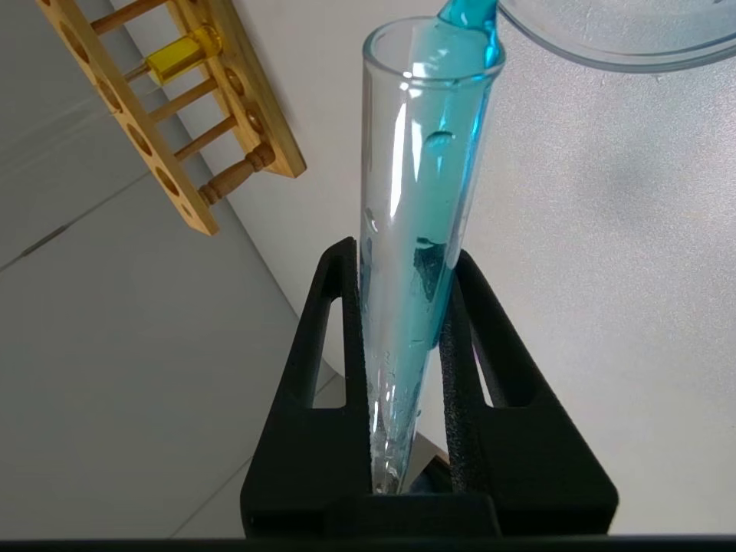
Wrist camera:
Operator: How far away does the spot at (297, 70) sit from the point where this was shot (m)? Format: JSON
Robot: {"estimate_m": 0.284}
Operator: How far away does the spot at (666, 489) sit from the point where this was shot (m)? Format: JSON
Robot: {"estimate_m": 0.288}
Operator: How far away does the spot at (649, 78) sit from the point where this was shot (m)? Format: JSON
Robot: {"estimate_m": 0.148}
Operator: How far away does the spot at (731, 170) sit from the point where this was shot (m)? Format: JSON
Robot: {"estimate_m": 0.149}
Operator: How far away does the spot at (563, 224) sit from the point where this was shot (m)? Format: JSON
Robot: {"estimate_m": 0.213}
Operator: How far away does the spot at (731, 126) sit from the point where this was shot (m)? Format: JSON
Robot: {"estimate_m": 0.141}
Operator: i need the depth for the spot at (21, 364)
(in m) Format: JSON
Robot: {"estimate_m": 0.483}
